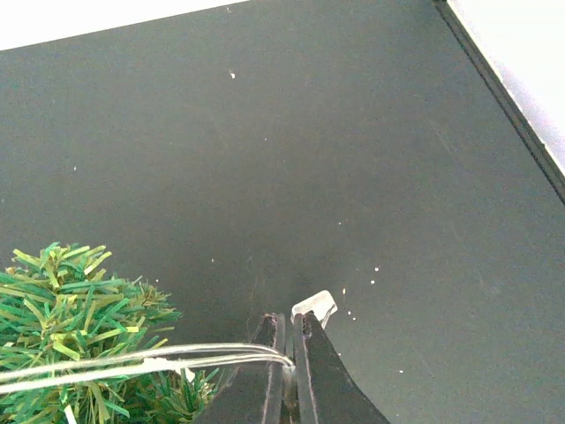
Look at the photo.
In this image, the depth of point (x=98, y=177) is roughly 40.3 centimetres.
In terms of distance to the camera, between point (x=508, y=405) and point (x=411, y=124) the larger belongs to point (x=411, y=124).
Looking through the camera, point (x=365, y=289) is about 34.1 centimetres away.
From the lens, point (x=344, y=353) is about 31.9 centimetres away.
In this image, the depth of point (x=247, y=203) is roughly 38.3 centimetres.
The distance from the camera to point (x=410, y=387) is 30.5 centimetres.
